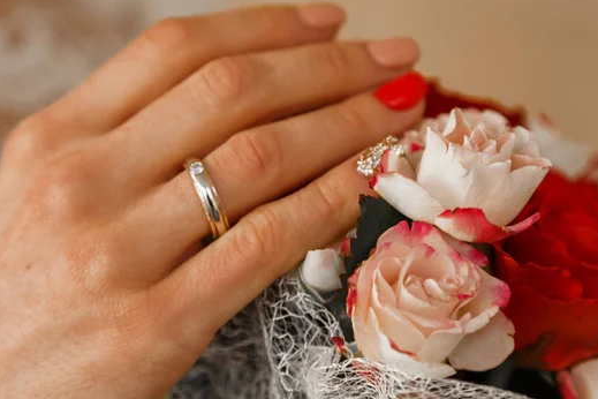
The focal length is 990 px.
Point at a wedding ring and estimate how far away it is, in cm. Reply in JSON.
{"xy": [207, 197], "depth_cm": 25.4}
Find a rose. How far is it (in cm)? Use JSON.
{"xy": [463, 175], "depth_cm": 20.9}
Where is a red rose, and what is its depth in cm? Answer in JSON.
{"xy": [582, 273], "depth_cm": 23.4}
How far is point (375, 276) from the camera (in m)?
0.206
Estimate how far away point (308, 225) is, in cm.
25.3
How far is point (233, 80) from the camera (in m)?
0.273
